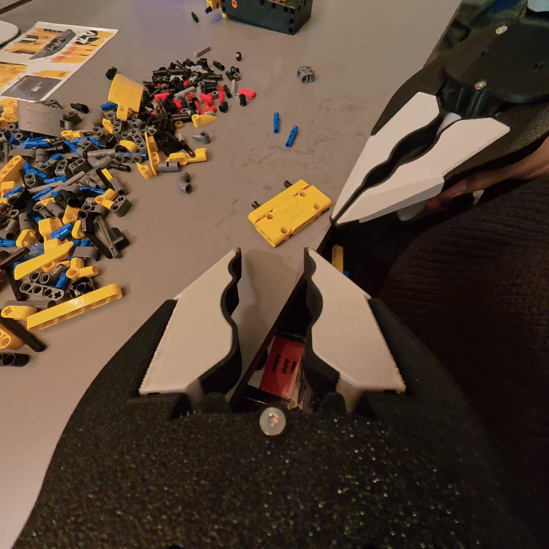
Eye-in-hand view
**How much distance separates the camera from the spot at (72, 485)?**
Roughly 0.05 metres from the viewpoint.

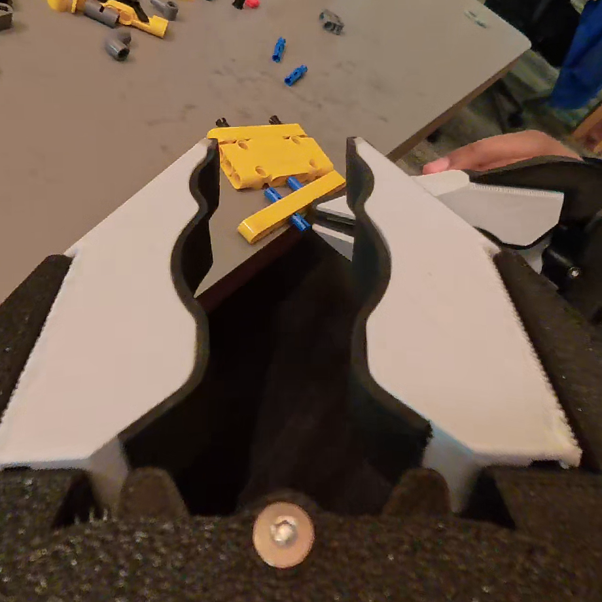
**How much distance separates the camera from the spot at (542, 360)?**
Roughly 0.08 metres from the viewpoint.

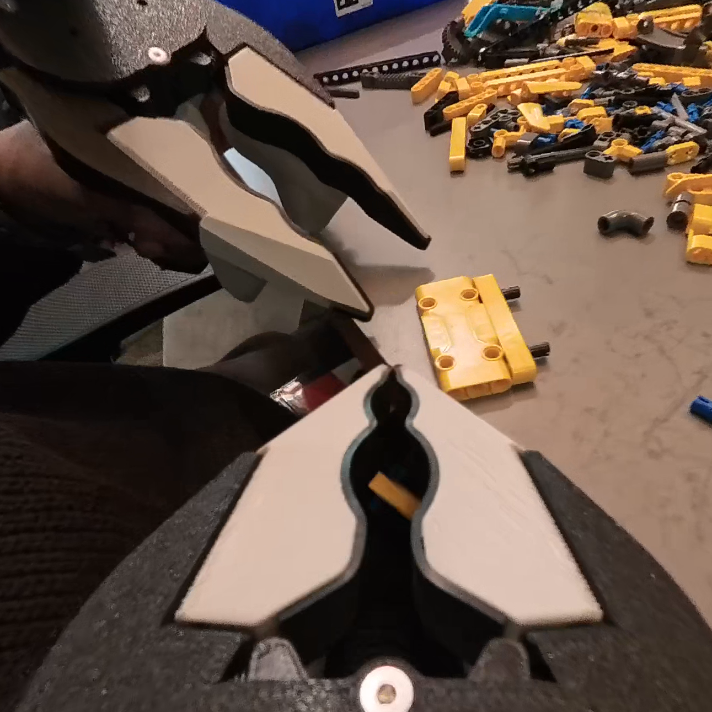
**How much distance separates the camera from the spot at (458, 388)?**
Roughly 0.14 metres from the viewpoint.

